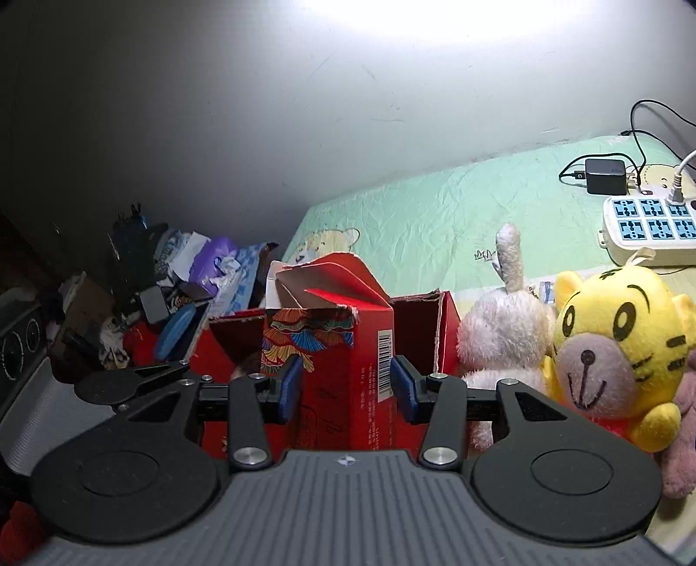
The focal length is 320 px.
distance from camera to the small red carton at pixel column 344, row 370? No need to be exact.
I'd say 13 centimeters.
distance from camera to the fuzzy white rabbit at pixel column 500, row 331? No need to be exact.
I'd say 20 centimeters.
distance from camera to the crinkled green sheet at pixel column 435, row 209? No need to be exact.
I'd say 52 centimeters.
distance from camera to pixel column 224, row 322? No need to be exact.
I'd say 36 centimeters.
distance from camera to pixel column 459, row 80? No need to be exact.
I'd say 44 centimeters.
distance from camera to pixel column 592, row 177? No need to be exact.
I'd say 35 centimeters.
